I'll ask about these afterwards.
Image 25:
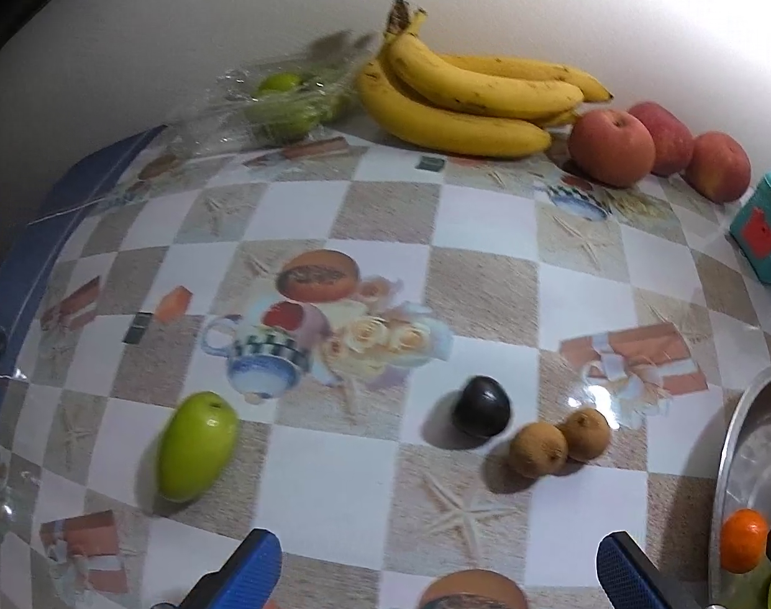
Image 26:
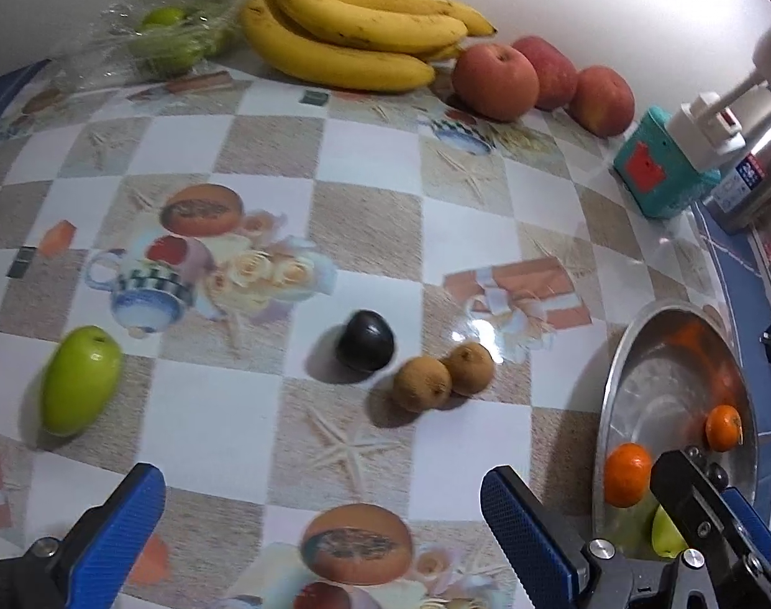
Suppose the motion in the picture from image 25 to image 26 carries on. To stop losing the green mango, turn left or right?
Left
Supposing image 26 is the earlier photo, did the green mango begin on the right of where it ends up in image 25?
No
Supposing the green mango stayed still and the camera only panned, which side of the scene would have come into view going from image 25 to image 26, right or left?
Right
